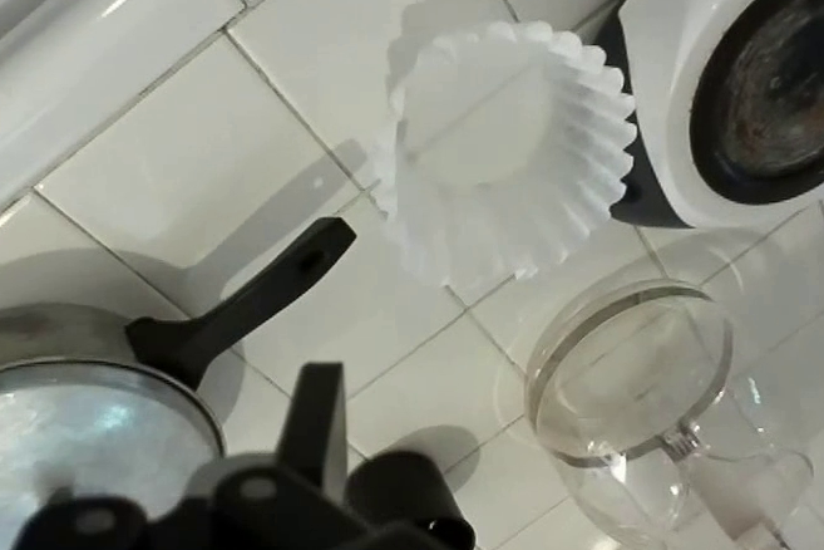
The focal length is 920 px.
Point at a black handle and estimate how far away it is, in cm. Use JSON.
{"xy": [174, 345], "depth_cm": 42.5}
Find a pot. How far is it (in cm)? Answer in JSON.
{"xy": [52, 408], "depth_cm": 39.4}
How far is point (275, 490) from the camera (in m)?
0.114
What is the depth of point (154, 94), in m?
0.402
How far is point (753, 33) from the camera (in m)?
0.438
